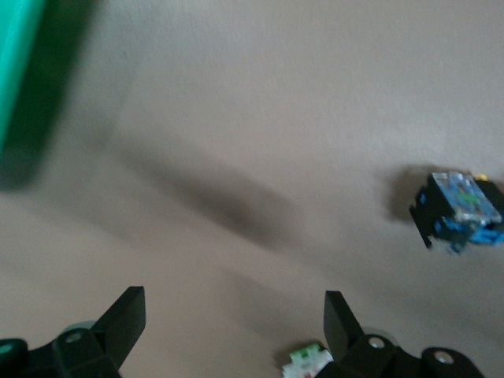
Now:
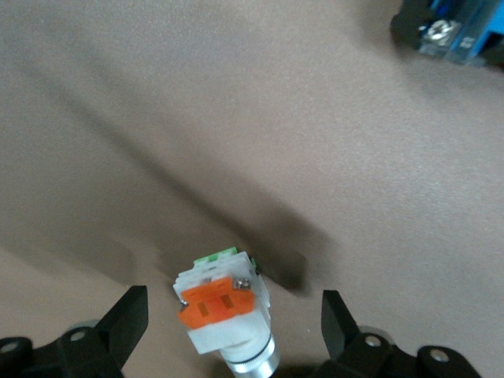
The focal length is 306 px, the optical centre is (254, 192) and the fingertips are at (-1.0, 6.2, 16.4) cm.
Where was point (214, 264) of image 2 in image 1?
[308, 360]
